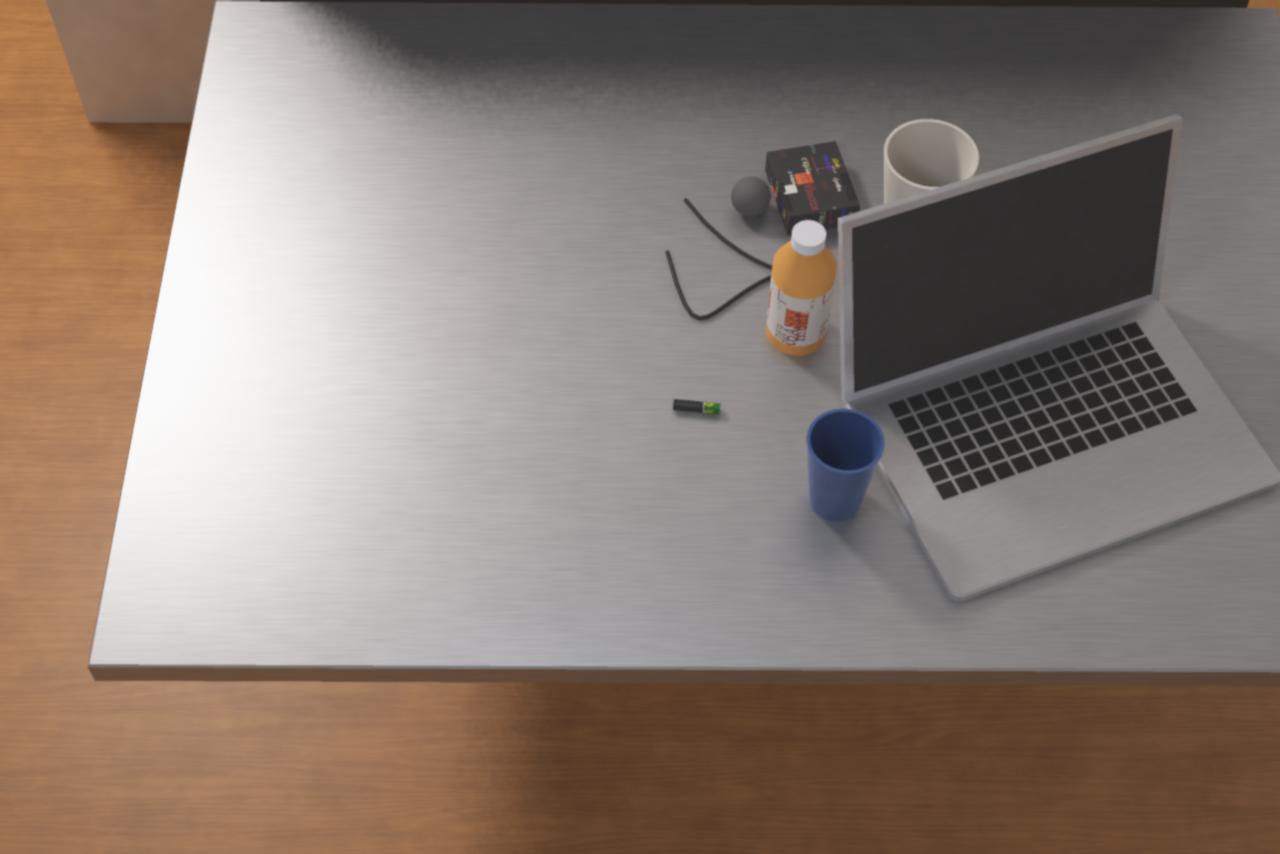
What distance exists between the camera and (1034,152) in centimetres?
185.1

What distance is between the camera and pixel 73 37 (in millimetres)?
2685

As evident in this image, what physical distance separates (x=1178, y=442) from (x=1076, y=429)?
9.3cm

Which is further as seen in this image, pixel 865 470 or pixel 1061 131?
pixel 1061 131

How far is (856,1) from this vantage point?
2094mm

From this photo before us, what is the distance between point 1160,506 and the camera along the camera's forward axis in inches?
62.90

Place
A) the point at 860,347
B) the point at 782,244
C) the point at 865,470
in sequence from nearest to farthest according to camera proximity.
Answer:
the point at 865,470, the point at 860,347, the point at 782,244

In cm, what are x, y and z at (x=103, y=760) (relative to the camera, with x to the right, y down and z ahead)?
(-66.9, 41.6, 223.6)

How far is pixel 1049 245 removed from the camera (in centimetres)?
163.0

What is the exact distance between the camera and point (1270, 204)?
1.813 m

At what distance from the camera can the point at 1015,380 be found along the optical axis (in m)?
1.673

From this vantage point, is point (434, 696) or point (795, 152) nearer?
point (795, 152)

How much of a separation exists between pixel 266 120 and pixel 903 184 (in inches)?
26.32

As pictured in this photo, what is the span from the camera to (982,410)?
165.3 cm

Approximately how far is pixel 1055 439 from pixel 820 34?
0.566 m

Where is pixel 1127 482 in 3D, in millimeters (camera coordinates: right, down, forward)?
(438, 50, 1612)

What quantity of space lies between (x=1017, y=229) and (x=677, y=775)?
3.026 feet
